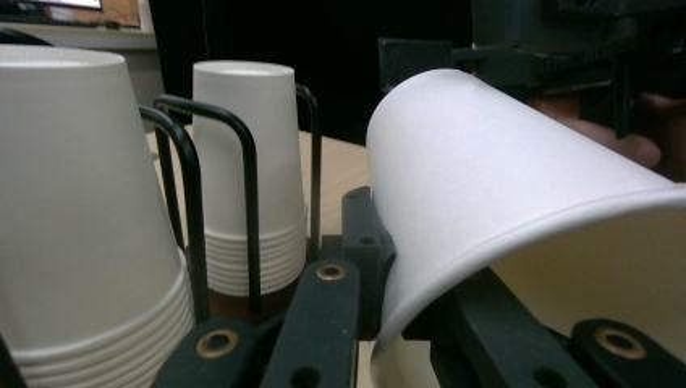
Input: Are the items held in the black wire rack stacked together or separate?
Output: Stacked together, upside down
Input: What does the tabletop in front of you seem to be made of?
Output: Light-coloured wood
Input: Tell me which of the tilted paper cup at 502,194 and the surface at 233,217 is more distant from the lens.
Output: surface at 233,217
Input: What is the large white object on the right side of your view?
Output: A paper cup
